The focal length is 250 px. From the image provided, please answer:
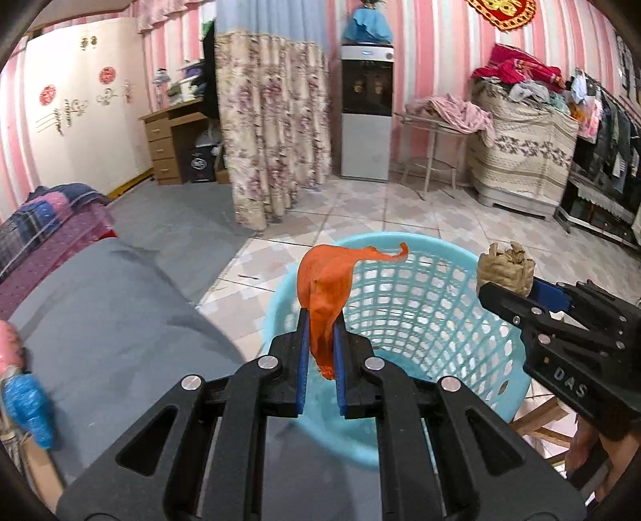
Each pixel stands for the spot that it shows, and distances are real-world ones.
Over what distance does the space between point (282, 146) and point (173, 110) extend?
1.34 metres

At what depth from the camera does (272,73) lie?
2.822 feet

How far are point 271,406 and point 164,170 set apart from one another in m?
2.50

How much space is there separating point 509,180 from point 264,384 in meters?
1.88

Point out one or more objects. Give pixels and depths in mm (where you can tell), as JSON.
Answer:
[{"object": "light blue plastic basket", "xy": [449, 257], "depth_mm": 271}, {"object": "floral curtain", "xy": [273, 132], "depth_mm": 1021}, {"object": "crumpled orange plastic scrap", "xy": [327, 281], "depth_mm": 108}, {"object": "wadded tan paper ball", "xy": [506, 267], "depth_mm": 130}, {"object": "grey-sheeted bed", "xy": [100, 305]}, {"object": "water dispenser", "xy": [367, 116]}]

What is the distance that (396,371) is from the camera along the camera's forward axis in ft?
0.23

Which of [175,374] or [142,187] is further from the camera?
[142,187]

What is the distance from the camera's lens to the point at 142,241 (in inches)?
48.93

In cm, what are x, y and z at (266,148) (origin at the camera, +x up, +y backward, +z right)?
(47.5, -101.7, -23.9)

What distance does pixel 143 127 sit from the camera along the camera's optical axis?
2023 millimetres

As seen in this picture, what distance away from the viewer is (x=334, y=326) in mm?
103

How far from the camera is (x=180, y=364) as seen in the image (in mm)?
168

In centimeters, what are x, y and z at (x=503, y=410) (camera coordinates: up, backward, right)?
(-12.1, -12.4, 14.3)

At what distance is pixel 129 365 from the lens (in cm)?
15.7

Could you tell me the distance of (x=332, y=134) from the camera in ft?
5.65

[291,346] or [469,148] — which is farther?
[469,148]

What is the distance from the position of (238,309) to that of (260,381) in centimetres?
85.1

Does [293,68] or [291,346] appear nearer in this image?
[291,346]
